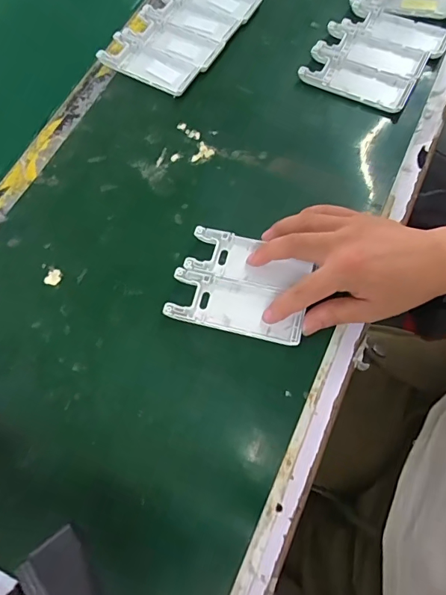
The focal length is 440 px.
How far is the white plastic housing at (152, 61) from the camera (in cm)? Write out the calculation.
Opposite edges: (110, 44), (188, 86)
Physical span ≈ 9.1 cm
Span in pixels = √((188 - 110)² + (86 - 44)²) = 89 px
Depth = focal length · physical span / span in pixels = 440 · 9.1 / 89 = 45.0 cm
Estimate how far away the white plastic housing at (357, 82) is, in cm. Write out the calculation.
Opposite edges: (301, 66), (403, 108)
Physical span ≈ 10.7 cm
Span in pixels = √((403 - 301)² + (108 - 66)²) = 110 px
Depth = focal length · physical span / span in pixels = 440 · 10.7 / 110 = 42.8 cm
